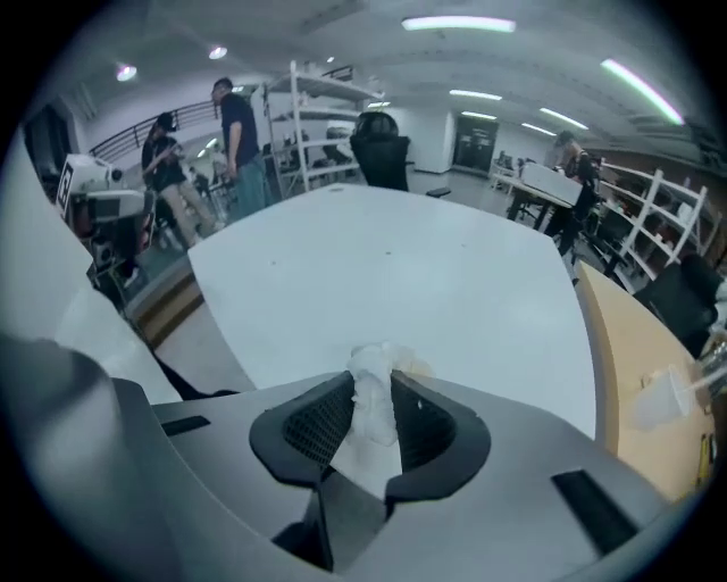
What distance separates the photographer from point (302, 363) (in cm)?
14.4

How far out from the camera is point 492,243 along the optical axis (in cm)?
28.5

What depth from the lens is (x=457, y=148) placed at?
14.502 feet

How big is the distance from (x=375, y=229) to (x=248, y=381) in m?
0.309

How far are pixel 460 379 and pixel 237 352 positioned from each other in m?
0.217

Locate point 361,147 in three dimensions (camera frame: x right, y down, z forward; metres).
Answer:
(-0.058, -0.878, 0.872)

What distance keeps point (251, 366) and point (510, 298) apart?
0.308m

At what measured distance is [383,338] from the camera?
16.1 cm

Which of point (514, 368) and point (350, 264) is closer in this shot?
point (514, 368)

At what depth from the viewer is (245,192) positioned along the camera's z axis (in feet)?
3.632

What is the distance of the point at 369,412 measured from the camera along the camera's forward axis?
3.56 inches

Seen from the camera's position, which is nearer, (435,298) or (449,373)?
(449,373)

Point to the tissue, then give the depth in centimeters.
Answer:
[381, 362], 10.4 centimeters

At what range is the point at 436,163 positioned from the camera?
4588mm

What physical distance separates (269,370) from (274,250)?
0.223 meters

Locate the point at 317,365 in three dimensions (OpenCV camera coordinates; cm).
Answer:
(-4.8, 6.7, 14.3)

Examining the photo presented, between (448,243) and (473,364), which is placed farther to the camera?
(448,243)

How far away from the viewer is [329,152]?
266.0 centimetres
